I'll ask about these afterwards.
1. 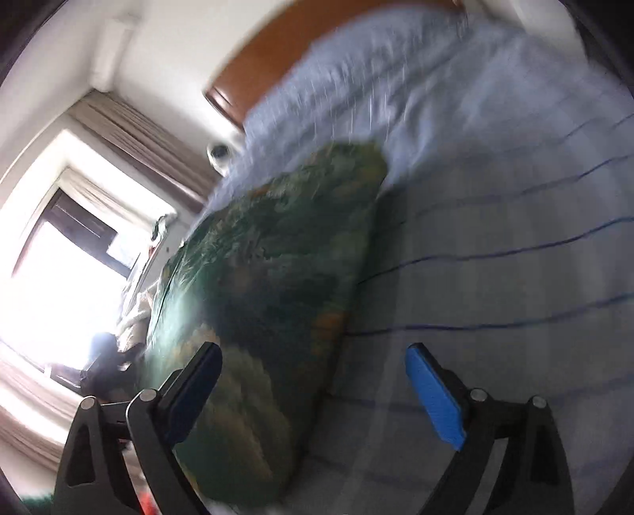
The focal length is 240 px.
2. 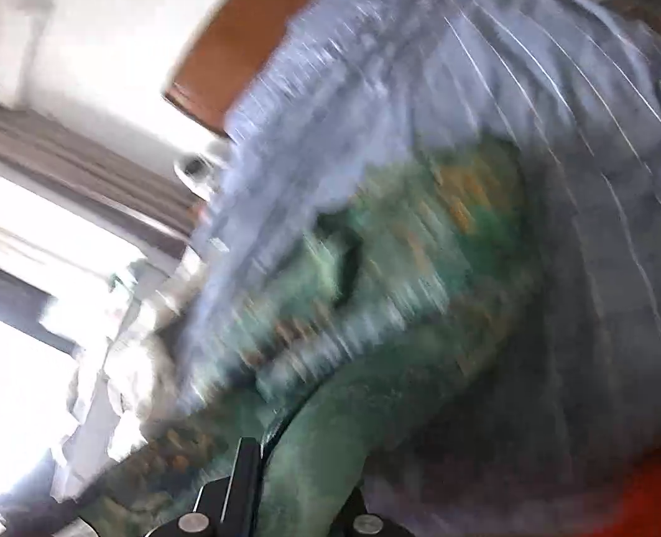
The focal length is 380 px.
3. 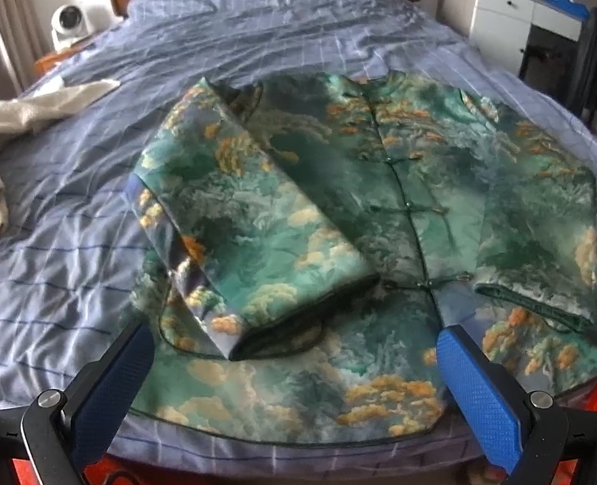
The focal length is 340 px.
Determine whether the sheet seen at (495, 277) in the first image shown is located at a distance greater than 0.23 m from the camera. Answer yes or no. No
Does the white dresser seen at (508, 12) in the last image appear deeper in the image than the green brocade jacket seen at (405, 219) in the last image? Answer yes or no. Yes
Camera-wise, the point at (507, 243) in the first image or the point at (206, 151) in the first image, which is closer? The point at (507, 243) in the first image
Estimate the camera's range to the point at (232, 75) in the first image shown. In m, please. Approx. 1.18 m
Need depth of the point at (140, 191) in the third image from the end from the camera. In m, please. Approx. 1.80 m
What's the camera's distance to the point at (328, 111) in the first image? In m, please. Approx. 0.62 m
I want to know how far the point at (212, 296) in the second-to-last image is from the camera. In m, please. Approx. 0.88 m
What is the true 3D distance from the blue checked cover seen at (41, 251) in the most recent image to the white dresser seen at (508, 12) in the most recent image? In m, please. Approx. 2.11 m
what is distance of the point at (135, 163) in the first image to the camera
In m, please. Approx. 1.60 m
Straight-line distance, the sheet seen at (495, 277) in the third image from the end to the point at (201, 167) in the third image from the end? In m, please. Approx. 2.49 m
